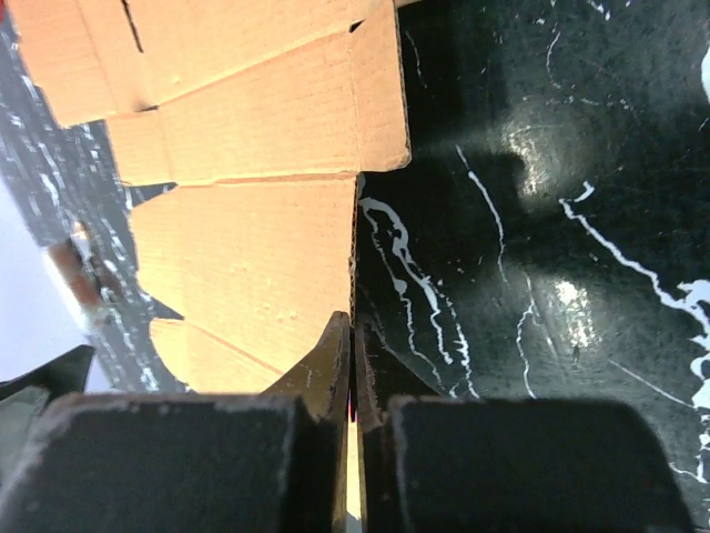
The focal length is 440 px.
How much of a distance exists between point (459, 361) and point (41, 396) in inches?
11.18

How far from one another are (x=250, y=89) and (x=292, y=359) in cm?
12.5

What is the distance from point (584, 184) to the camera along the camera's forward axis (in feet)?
0.417

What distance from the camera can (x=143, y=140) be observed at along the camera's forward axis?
11.34 inches

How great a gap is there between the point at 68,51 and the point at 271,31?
0.667 feet

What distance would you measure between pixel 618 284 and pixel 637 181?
0.032m

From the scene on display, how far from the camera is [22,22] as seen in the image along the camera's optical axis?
29.3 centimetres

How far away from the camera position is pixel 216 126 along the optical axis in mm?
223

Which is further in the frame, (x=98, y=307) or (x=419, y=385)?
(x=98, y=307)

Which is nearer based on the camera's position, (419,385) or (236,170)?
(419,385)

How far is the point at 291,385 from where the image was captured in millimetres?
86

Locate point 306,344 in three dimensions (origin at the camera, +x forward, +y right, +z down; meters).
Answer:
(0.197, -0.024, 0.033)

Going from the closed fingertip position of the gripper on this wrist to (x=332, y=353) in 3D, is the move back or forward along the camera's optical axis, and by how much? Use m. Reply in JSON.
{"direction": "back", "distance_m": 0.044}

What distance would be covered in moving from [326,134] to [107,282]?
1.470 ft

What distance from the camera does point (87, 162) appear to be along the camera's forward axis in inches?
15.65

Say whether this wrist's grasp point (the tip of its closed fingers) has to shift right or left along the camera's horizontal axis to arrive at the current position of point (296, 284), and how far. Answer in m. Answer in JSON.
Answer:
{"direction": "left", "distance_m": 0.027}

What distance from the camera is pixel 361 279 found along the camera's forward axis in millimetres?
208

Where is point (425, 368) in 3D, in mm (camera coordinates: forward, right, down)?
(203, 31, 45)

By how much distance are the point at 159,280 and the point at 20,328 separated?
546 mm

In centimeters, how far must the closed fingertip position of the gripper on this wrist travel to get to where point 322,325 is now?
4.0

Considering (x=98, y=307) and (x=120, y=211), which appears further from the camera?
(x=98, y=307)

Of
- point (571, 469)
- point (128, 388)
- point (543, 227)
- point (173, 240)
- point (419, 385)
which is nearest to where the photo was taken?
point (571, 469)

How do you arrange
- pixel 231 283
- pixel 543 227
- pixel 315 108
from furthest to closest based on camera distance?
pixel 231 283 > pixel 315 108 > pixel 543 227

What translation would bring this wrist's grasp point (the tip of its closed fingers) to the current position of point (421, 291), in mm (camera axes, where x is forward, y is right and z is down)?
(37, 28, -11)

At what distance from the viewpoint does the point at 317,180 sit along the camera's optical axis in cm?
17.6

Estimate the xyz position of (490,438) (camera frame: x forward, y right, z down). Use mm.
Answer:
(32, 10, 12)

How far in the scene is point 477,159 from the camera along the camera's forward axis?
0.146 metres
